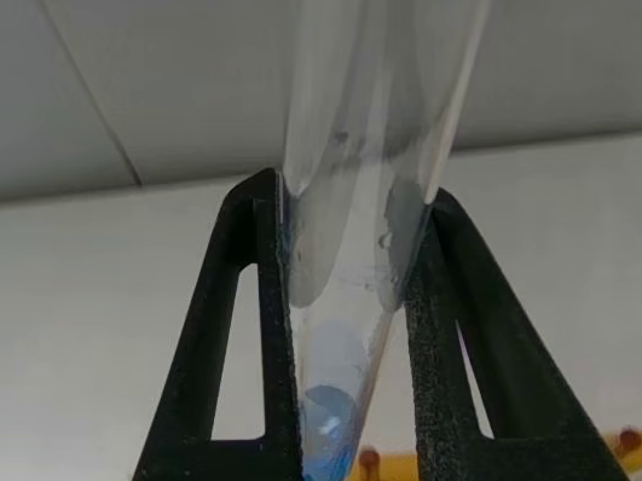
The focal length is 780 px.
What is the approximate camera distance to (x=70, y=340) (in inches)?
15.78

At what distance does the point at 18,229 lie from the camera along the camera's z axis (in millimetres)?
438

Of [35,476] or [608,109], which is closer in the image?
[35,476]

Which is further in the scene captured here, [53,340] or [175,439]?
[53,340]

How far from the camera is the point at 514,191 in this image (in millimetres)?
421

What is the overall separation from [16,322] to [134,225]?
0.082 metres

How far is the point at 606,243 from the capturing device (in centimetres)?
40.2

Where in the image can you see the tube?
(387, 75)

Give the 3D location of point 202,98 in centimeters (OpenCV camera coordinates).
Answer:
(-6.1, -7.3, 39.8)

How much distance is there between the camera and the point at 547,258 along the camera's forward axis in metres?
0.400

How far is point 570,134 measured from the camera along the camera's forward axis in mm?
440

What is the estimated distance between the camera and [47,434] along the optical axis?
37.7 cm

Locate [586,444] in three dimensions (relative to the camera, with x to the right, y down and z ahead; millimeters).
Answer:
(27, 21, 82)

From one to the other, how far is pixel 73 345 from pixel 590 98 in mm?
299

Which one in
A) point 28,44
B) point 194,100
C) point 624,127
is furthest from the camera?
point 624,127

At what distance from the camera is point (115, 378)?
388mm

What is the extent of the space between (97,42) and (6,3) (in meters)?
0.044

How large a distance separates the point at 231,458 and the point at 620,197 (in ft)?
1.229
